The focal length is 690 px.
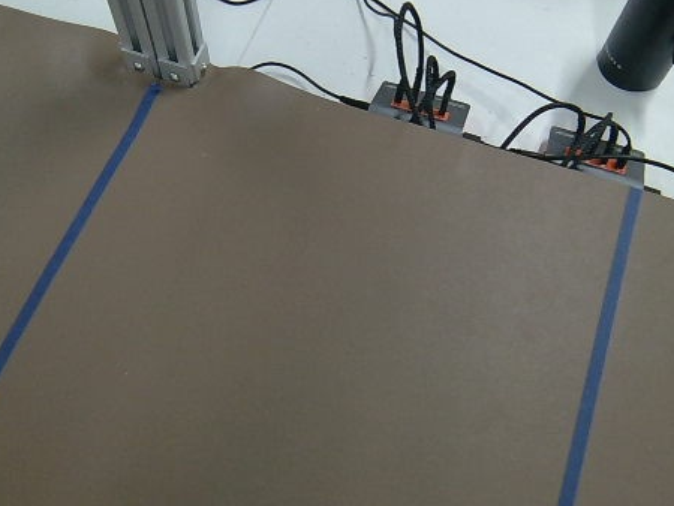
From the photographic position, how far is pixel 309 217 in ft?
1.757

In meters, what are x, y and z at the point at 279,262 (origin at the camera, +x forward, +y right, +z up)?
(0.518, -0.043, -0.007)

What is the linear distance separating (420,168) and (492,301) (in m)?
0.124

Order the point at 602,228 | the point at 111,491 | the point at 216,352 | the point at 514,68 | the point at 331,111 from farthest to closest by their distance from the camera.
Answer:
the point at 514,68 → the point at 331,111 → the point at 602,228 → the point at 216,352 → the point at 111,491

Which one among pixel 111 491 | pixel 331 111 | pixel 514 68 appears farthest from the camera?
pixel 514 68

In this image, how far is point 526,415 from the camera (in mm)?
472

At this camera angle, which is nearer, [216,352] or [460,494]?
[460,494]

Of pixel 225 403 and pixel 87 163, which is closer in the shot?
pixel 225 403

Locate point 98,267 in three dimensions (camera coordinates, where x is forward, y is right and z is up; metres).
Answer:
(0.512, -0.178, -0.011)

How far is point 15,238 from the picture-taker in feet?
1.707

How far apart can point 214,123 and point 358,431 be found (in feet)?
0.910

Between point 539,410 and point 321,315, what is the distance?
0.543 ft

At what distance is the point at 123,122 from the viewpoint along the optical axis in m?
0.570

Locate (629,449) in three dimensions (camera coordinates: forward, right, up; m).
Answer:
(0.464, 0.196, -0.132)

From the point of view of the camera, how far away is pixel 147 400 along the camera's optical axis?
1.535ft

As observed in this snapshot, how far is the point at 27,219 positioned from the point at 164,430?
20.2cm

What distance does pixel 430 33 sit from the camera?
2.506 feet

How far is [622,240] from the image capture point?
536 millimetres

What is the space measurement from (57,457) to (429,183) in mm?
338

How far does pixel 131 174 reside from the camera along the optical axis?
549mm

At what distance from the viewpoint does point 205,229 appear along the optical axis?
0.529 m

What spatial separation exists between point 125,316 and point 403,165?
0.246m

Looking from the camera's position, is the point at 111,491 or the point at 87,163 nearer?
the point at 111,491
